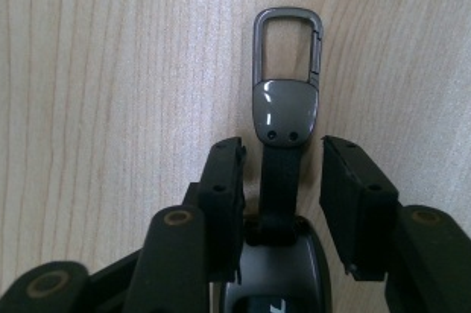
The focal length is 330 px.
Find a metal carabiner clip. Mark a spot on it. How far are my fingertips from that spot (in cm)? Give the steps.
Where the fingertips would meet: at (277, 167), depth ≈ 11.4 cm
Metal carabiner clip: at (286, 104), depth ≈ 8.8 cm
Ahead = object depth - fingertip depth = 8.8 - 11.4 = -2.6 cm
Right of the fingertips ≈ 0.0 cm
Down from the fingertips ≈ -1.9 cm
Straight-line distance = √(ahead² + right² + down²) = √((-2.6)² + 0.0² + (-1.9)²) = 3.2 cm
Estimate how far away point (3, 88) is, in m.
0.114
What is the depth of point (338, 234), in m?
0.083
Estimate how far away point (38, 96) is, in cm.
11.4
